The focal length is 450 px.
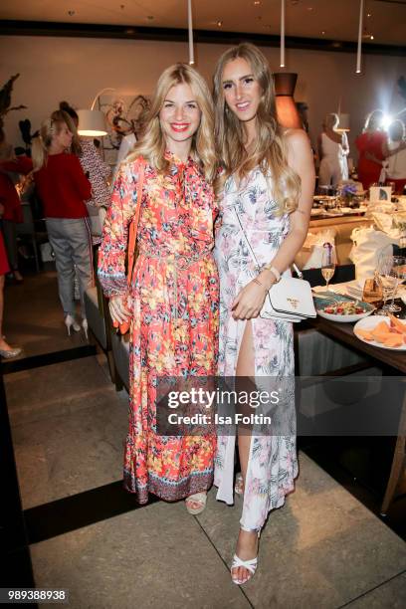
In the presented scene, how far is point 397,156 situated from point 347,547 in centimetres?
542

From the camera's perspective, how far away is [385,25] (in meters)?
8.54

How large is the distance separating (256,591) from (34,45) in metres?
8.14

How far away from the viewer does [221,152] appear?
1737 mm

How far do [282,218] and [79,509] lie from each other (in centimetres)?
158

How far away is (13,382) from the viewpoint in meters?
3.32

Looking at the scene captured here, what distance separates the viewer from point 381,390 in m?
2.87

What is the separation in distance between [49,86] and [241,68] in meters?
7.05

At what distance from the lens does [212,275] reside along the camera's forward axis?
1.73 meters

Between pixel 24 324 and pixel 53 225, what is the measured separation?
113cm

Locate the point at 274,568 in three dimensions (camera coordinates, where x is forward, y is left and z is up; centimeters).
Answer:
(173, -27, -101)

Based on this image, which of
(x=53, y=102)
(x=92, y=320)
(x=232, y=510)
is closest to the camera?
(x=232, y=510)

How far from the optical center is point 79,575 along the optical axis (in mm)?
1745

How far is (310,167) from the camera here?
5.33 ft

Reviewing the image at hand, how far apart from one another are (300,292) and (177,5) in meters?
6.58

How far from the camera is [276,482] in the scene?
6.13 feet

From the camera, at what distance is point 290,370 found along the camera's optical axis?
1.76 m

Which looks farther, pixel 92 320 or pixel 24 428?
pixel 92 320

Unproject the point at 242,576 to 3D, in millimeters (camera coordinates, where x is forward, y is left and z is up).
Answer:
(1680, -146, -1012)

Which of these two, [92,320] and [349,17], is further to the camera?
[349,17]

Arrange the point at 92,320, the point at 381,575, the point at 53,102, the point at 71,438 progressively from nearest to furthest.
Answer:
the point at 381,575, the point at 71,438, the point at 92,320, the point at 53,102

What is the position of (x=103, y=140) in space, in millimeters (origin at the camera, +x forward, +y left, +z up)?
(7887, 1729, 2858)
